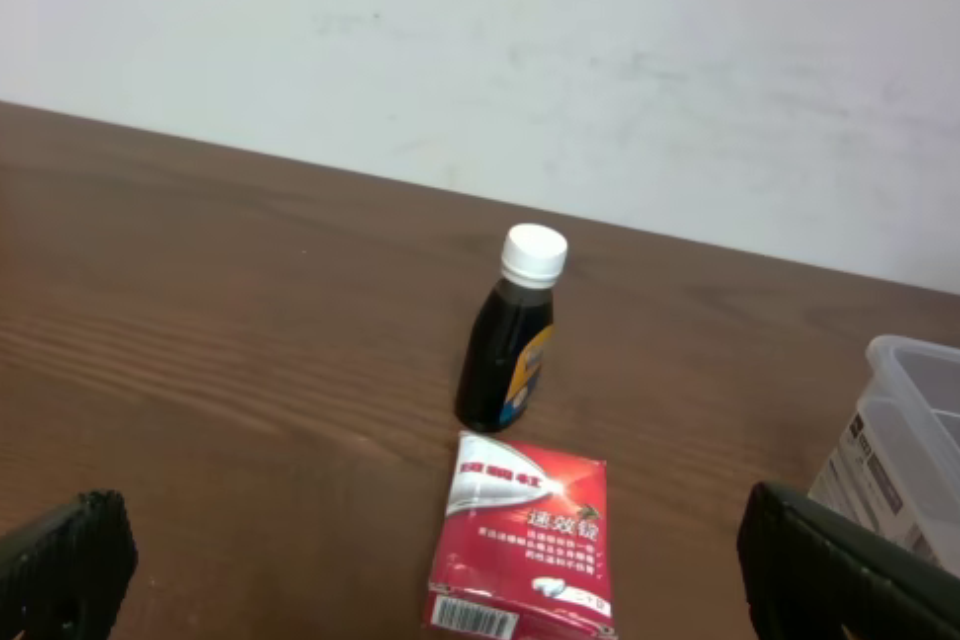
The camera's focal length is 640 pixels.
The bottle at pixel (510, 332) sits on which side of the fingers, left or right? Right
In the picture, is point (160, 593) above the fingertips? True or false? False
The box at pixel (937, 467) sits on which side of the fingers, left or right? Right
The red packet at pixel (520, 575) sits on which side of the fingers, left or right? Right
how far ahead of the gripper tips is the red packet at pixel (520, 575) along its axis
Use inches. Around 3.8 inches
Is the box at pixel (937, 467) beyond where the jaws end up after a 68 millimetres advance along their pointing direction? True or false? True
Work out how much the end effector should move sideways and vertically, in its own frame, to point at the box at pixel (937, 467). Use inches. 7.7 inches to the right; 3.7 inches down
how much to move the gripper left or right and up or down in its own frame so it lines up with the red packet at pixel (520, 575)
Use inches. 1.5 inches to the right; 5.0 inches down
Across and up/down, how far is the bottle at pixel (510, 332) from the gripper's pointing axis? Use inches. 1.7 inches to the right; 3.4 inches down
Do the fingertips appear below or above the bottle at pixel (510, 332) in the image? Below
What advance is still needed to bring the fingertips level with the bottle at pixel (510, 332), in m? Around 0.208 metres
